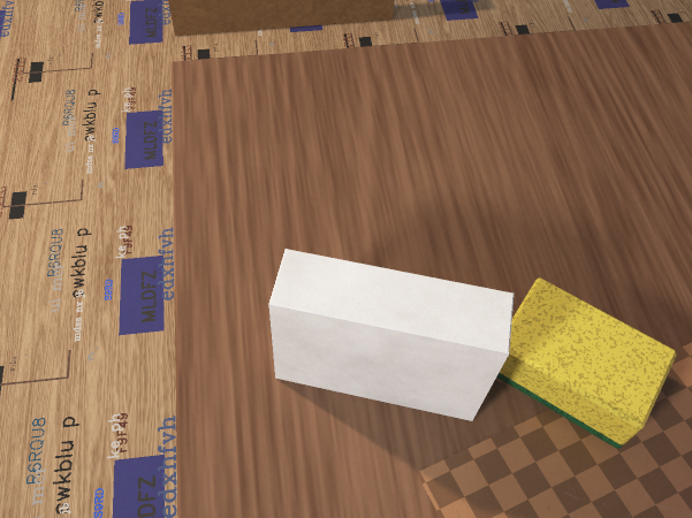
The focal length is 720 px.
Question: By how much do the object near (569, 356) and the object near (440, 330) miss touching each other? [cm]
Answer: 0.5

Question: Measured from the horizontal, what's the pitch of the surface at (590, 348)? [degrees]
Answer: 0

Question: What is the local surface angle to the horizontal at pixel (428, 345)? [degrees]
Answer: 90

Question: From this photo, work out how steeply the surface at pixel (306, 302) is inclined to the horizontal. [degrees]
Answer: 0

